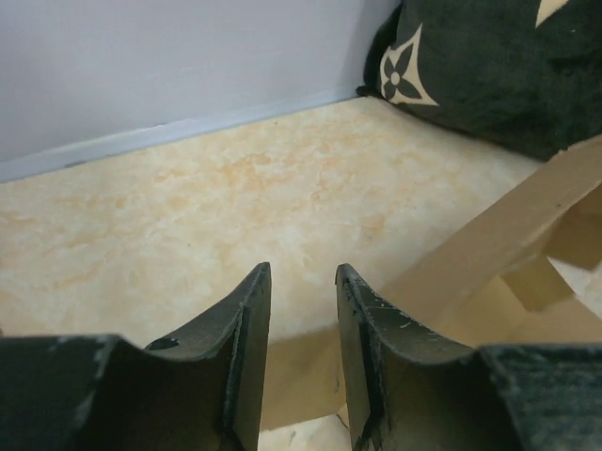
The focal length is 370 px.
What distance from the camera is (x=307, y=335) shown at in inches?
15.90

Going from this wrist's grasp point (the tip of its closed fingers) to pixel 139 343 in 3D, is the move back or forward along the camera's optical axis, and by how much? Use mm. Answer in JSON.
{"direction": "forward", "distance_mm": 238}

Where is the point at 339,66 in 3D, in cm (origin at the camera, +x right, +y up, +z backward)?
(5.6, 27.1, -61.9)

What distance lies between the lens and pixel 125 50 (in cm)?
46.3

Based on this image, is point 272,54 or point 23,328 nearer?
point 23,328

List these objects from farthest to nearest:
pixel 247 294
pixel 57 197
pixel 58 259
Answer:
pixel 57 197
pixel 58 259
pixel 247 294

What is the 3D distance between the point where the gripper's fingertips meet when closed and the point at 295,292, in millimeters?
289

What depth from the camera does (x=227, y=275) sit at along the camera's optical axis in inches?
17.23

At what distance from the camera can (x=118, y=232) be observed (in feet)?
1.515

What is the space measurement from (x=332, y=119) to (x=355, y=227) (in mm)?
214

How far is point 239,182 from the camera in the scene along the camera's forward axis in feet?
1.703

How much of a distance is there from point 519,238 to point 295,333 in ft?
0.821

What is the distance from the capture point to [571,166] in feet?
0.922

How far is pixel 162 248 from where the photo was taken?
0.453 m

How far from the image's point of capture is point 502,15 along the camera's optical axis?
1.406 ft

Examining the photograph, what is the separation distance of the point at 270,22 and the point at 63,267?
419 millimetres

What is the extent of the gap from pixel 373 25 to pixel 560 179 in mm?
431

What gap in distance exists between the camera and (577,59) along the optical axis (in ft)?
1.393

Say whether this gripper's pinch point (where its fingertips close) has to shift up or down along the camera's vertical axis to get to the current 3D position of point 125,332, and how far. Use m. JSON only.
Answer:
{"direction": "down", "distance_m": 0.095}

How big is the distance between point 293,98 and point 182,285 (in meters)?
0.370

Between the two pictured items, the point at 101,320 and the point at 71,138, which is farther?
the point at 71,138

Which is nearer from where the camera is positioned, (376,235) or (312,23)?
(376,235)

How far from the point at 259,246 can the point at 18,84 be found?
35.4 cm

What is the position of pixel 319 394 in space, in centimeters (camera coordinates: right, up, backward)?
(1.4, -17.0, -36.9)

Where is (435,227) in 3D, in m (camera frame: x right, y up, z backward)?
(0.176, -0.002, -0.497)

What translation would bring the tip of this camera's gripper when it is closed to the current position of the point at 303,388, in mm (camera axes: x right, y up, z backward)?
(-3, -146, -222)

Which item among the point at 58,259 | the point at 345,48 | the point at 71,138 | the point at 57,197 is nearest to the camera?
the point at 58,259
